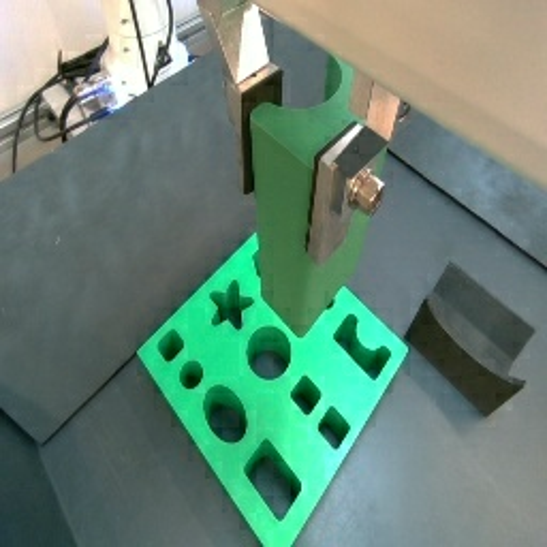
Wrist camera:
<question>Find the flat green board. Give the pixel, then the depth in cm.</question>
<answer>(x=182, y=353), 39.0 cm</answer>
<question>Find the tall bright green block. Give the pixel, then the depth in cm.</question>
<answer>(x=289, y=225), 14.5 cm</answer>
